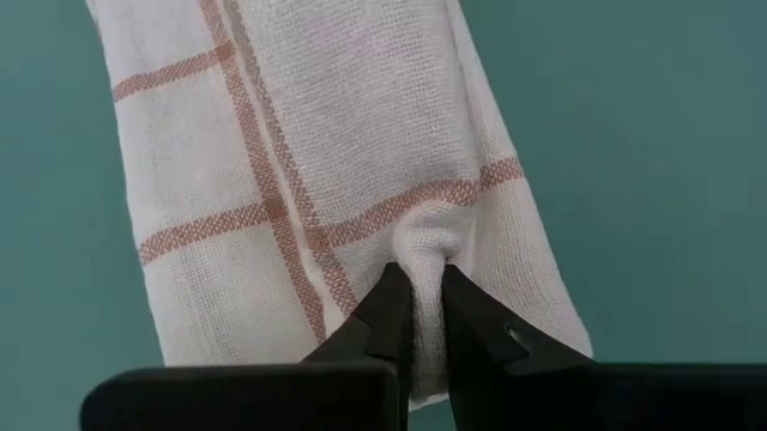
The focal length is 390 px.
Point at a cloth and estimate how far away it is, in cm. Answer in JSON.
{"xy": [320, 161], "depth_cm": 11.1}
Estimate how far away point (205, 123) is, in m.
0.13
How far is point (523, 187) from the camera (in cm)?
11.2
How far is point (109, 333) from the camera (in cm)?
13.9
